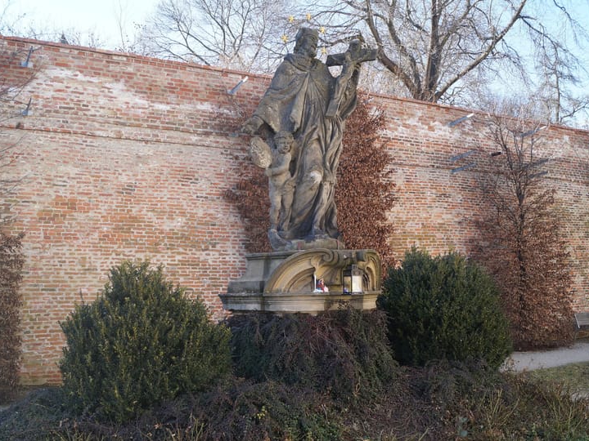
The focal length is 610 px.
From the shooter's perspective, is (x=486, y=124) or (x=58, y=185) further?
(x=486, y=124)

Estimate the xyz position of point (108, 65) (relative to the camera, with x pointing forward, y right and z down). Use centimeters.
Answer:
(1012, -312, -260)

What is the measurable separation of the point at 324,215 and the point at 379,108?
22.4 feet

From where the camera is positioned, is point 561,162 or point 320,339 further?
point 561,162

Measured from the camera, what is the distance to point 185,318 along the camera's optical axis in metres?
4.60

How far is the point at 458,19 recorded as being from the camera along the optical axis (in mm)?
18490

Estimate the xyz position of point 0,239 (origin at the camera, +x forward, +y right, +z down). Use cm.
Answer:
(857, -419, 27)

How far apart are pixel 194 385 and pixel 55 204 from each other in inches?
245

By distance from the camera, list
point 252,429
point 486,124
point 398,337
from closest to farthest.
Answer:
point 252,429 < point 398,337 < point 486,124

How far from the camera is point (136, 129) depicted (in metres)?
10.3

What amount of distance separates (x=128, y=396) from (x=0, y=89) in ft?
22.6

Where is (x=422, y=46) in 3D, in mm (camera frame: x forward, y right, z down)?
(18739, 3940, -5354)

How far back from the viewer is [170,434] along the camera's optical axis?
13.0ft

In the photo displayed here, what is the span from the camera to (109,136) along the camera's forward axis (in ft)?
33.0

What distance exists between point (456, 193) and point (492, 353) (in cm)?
790

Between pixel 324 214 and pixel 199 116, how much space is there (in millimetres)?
5199

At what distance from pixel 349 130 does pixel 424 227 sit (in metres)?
2.80

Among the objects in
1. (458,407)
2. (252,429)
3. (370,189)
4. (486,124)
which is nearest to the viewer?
(252,429)

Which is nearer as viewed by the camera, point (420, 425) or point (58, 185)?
point (420, 425)

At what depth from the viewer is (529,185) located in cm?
1418

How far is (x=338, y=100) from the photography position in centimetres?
637

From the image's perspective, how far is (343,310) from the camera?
5.58 metres

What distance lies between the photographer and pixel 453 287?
20.7ft
